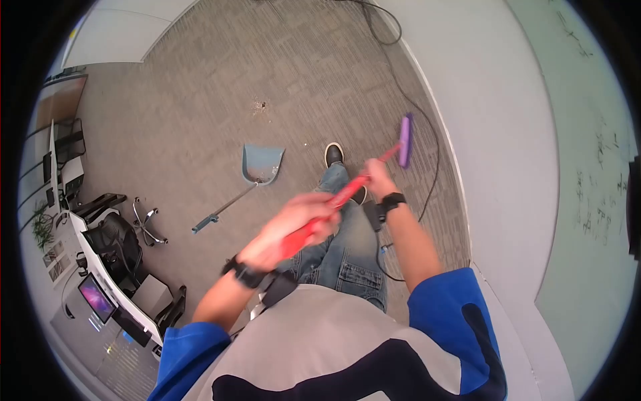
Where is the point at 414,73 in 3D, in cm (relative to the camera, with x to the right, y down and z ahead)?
(47.5, -77.0, 91.8)

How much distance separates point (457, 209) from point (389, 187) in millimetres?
1061

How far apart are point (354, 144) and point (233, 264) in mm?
1016

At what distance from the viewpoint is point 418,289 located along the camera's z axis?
11.72 inches

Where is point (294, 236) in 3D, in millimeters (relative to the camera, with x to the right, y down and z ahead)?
(-45, 36, 253)

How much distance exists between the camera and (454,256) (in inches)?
52.92

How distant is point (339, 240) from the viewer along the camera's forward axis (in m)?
0.642

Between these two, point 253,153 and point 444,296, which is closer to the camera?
point 444,296

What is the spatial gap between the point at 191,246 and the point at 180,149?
92.3 cm

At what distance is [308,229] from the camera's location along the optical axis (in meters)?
0.269

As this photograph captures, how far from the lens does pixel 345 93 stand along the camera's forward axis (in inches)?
39.89

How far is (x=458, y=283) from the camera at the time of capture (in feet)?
0.844

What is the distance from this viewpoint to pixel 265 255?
0.824 feet

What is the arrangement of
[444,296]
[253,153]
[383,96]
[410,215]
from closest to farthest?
1. [444,296]
2. [410,215]
3. [383,96]
4. [253,153]

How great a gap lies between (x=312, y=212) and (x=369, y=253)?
0.336m

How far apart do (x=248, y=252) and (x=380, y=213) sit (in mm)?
295

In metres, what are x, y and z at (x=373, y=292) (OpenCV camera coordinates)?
(0.103, 0.205, 0.463)

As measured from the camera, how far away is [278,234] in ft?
0.821

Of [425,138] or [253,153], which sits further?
[253,153]

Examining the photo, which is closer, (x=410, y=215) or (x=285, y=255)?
(x=285, y=255)

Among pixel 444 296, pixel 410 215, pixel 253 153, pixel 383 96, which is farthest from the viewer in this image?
pixel 253 153

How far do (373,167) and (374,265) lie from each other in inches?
9.91

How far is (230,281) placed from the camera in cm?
25.1
